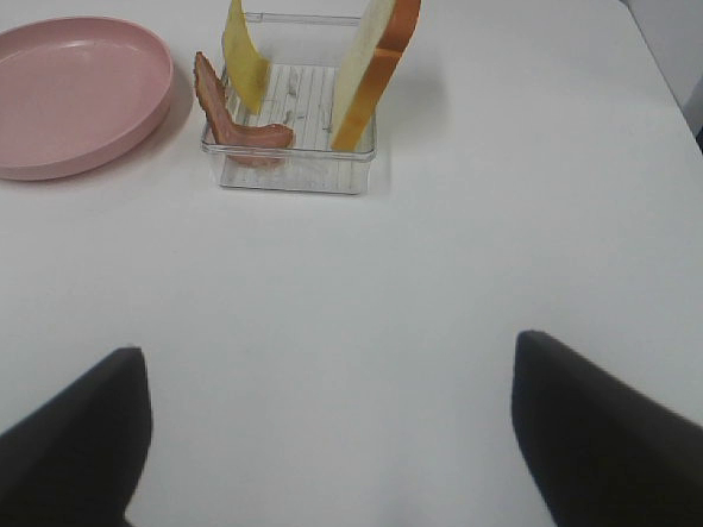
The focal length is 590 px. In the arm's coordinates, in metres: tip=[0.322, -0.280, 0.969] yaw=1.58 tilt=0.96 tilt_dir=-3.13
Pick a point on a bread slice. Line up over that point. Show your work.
Bread slice: pixel (389, 18)
Where the gripper would land: below the image
Error right in the image ≈ 0.052 m
Error up in the image ≈ 0.318 m
Image right, in the arm's axes = (cos(yaw), sin(yaw)) = (cos(1.58), sin(1.58)) = (-0.009, 1.000)
Image up, in the arm's axes = (-sin(yaw), cos(yaw)) = (-1.000, -0.009)
Move = error right * image right + error up * image up = 0.052 * (-0.009, 1.000) + 0.318 * (-1.000, -0.009) = (-0.318, 0.049) m
Goal = tip + move = (0.322, -0.280) + (-0.318, 0.049) = (0.004, -0.231) m
Length of the move = sqrt((-0.318)^2 + 0.049^2) = 0.322 m
Lined up before moving (within 0.02 m)? 0.322 >= 0.02, so no
